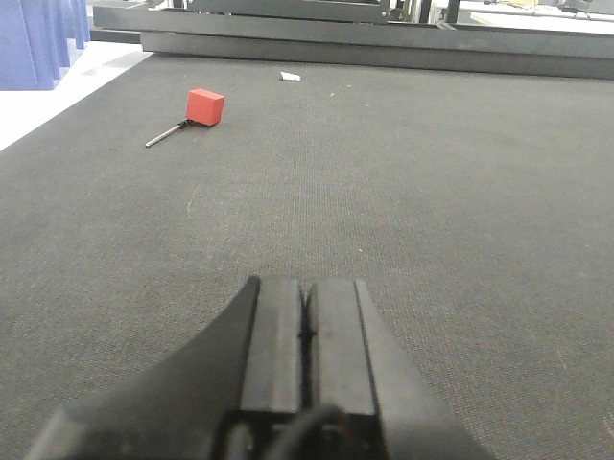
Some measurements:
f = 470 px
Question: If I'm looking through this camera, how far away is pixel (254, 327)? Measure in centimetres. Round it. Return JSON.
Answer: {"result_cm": 9}

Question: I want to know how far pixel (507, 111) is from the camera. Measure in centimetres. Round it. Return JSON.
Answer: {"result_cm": 74}

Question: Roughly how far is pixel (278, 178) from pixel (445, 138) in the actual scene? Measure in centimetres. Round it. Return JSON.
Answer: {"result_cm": 26}

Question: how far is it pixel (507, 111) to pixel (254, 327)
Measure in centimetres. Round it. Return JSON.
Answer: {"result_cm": 74}

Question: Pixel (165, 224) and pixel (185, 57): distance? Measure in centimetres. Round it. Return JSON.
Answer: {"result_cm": 73}

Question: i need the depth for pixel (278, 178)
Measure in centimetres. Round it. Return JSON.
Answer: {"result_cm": 48}

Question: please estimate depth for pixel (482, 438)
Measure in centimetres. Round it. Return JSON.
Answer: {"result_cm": 23}

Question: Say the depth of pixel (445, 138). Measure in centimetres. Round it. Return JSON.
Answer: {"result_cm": 61}

